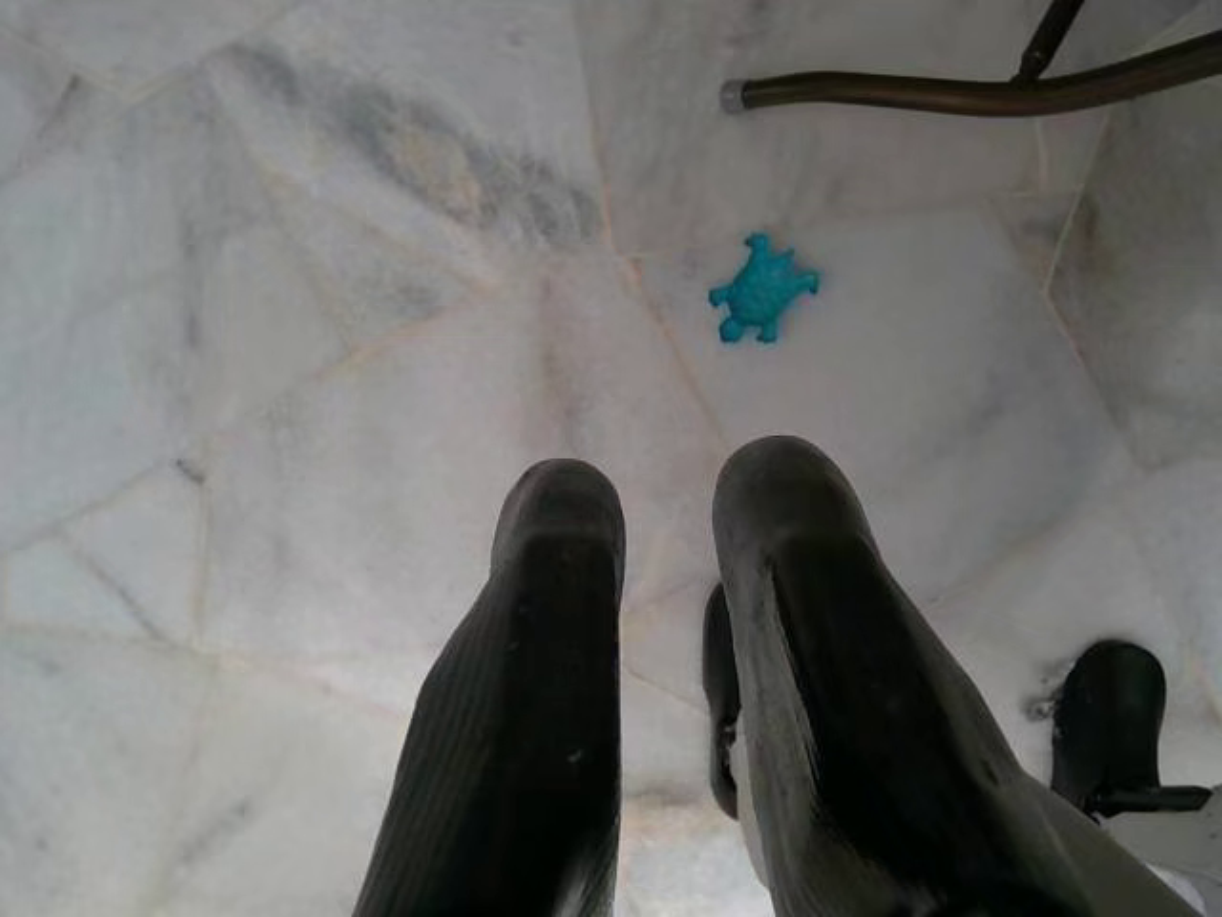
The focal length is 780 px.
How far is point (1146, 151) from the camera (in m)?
0.640
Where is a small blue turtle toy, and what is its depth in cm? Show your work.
Pixel: (762, 287)
Edge pixels: (720, 338), (794, 250)
Apparent size = sqrt((794 - 720)^2 + (338 - 250)^2) = 115 px
Physical size: about 9.6 cm
Distance = focal length * physical size / apparent size = 780 * 9.6 / 115 = 65.1 cm
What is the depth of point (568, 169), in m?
0.684
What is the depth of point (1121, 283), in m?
0.637
